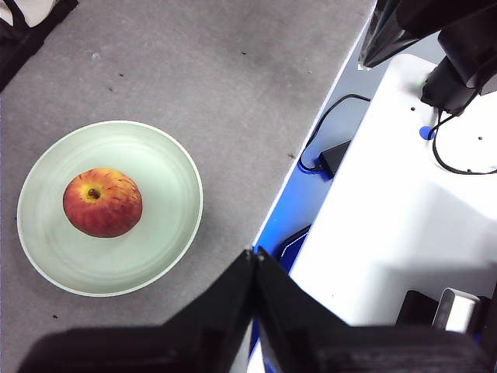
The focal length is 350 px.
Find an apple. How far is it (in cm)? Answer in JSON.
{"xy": [102, 198], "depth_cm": 34.9}
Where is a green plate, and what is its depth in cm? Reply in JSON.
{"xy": [88, 266], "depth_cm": 38.6}
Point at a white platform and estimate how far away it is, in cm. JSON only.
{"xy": [402, 224], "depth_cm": 43.2}
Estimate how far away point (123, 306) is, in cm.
38.1
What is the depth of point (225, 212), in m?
0.415
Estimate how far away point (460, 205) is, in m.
0.443
